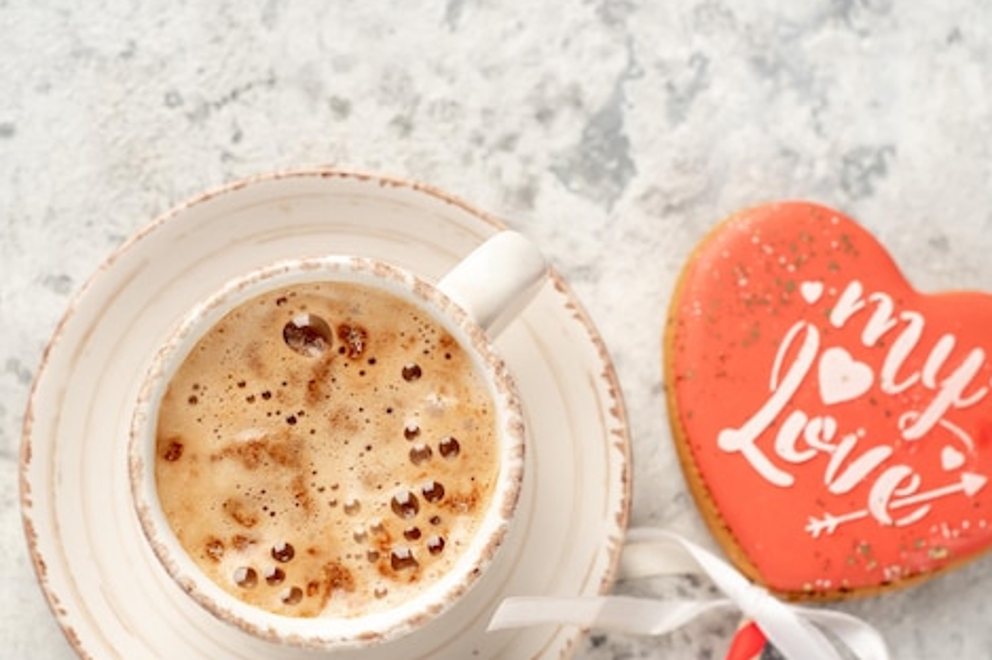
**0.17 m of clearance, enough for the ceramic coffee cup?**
yes

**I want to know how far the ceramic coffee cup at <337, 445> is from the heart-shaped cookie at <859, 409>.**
Approximately 0.143 m.

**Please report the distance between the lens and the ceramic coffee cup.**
Close to 0.488 m.

